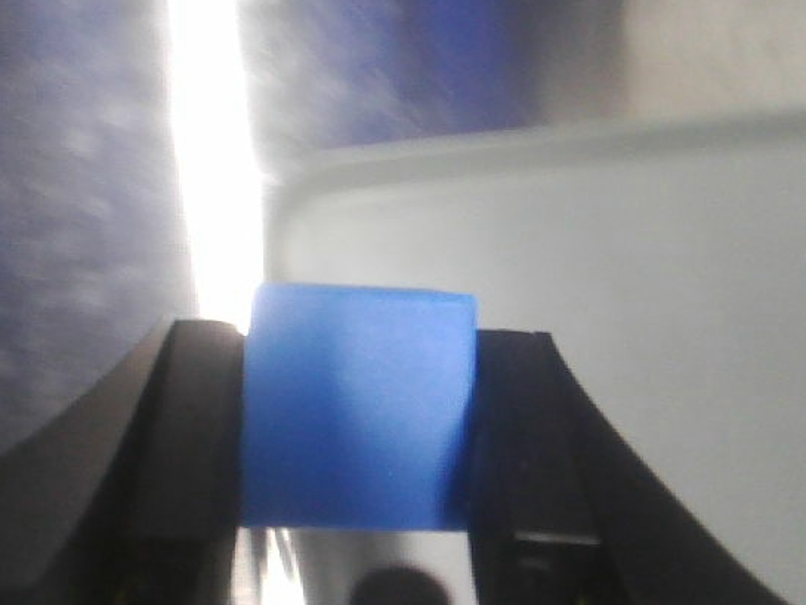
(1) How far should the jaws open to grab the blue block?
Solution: 3.1 centimeters
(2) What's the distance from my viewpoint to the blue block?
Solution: 10.1 centimeters
